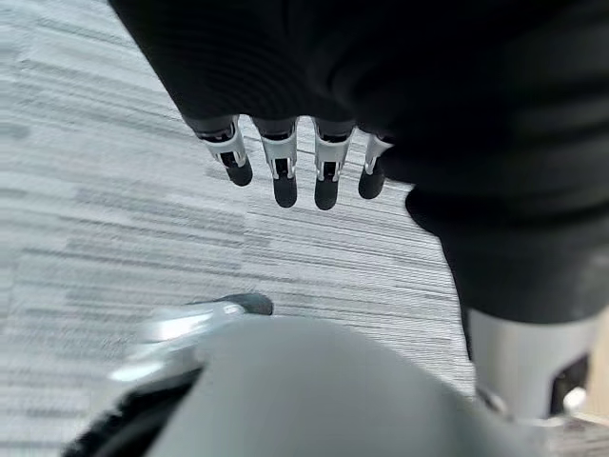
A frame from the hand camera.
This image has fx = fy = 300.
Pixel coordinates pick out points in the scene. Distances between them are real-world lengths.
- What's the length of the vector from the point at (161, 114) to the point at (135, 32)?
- 609 millimeters or so.
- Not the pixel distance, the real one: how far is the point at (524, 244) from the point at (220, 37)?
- ~79 millimeters
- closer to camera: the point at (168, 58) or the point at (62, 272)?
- Going with the point at (168, 58).
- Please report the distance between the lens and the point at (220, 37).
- 67 millimeters.
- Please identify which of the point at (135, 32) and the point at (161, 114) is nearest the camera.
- Going with the point at (135, 32).
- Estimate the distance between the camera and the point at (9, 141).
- That's 494 millimeters.
